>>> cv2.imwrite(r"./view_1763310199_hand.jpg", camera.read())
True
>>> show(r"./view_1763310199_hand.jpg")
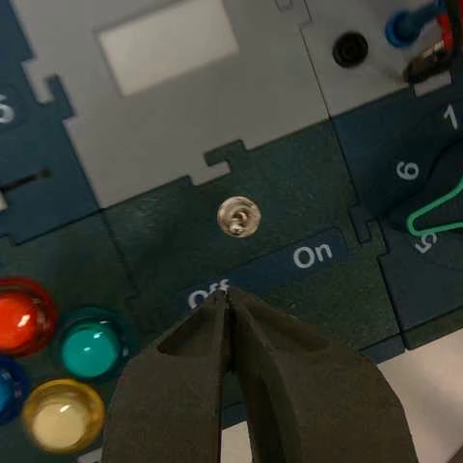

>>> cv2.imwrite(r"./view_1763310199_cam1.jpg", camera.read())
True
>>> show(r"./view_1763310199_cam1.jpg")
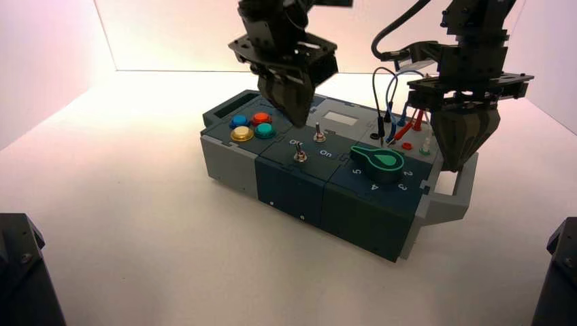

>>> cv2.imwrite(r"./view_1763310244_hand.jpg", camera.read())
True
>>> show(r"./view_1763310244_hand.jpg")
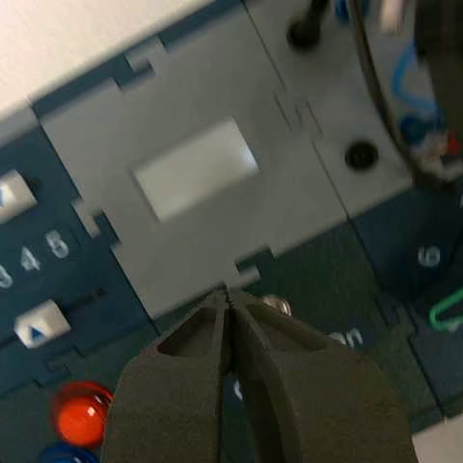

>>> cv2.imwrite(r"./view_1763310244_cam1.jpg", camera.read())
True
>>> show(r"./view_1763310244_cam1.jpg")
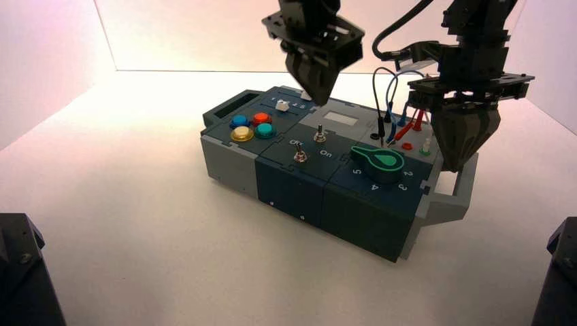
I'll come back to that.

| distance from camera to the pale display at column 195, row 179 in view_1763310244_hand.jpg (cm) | 18.1 |
